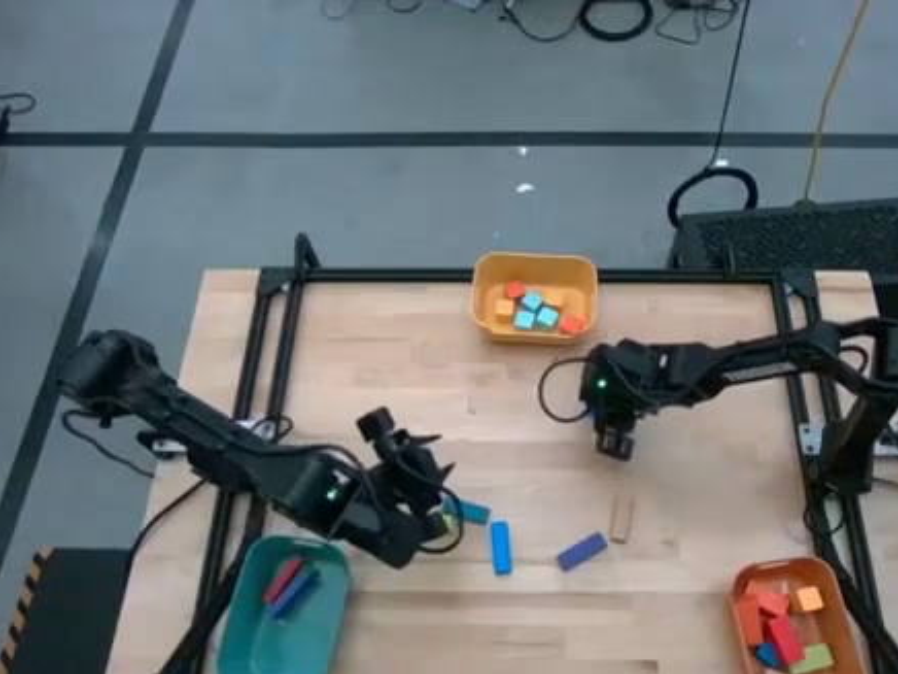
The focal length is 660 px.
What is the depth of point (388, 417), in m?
0.821
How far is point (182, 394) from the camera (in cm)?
66.7
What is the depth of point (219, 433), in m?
0.676
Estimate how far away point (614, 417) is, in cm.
100.3
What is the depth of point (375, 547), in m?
0.694
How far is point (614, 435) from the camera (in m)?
0.982
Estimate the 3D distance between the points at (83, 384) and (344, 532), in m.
0.308
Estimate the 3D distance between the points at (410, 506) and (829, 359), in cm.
52.2
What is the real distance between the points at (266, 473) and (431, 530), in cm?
22.4
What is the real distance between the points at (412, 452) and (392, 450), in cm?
2.4
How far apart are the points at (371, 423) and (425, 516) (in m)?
0.134
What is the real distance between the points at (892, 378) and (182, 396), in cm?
73.0
